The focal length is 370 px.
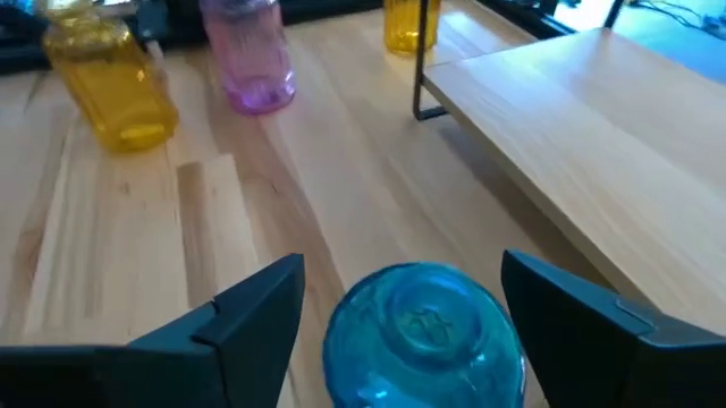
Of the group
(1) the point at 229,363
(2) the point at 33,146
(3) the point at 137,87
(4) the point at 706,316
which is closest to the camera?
(1) the point at 229,363

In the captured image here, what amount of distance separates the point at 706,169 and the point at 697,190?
0.023m

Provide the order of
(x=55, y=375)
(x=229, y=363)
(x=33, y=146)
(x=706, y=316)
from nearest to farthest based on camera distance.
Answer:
(x=55, y=375) → (x=229, y=363) → (x=706, y=316) → (x=33, y=146)

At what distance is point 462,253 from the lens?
23.5 centimetres

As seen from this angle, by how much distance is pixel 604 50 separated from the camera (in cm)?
31.9

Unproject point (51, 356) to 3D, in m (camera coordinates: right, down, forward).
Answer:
(-0.031, 0.015, 0.035)

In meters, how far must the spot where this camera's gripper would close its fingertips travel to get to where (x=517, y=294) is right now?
0.031

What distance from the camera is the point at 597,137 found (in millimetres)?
242

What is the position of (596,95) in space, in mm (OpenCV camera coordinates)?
(169, -81, 274)

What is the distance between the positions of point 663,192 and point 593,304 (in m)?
0.188

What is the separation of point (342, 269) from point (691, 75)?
0.313 metres

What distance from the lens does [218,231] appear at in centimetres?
25.0

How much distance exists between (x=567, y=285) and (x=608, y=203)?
15.4cm

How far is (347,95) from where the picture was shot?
1.170 ft

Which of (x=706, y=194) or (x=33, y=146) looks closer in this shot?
(x=706, y=194)

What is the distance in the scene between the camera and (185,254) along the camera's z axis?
9.34 inches

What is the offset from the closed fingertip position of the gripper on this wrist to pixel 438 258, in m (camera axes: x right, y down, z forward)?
(0.032, 0.016, 0.124)

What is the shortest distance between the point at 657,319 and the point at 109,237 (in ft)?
0.956

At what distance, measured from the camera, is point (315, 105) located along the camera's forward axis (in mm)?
347

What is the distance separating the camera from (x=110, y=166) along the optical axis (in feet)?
0.966

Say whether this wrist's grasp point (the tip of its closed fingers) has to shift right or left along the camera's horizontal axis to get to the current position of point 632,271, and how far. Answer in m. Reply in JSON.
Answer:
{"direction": "right", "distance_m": 0.115}

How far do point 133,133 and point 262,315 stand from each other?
0.961 ft

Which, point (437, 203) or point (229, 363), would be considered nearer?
point (229, 363)

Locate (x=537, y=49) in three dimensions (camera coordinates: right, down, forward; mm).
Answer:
(147, -137, 322)

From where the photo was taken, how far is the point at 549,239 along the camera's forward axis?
0.241 meters

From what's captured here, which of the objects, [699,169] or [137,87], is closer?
[699,169]

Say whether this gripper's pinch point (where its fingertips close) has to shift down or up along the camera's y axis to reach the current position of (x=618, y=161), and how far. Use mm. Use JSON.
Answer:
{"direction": "up", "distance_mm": 45}
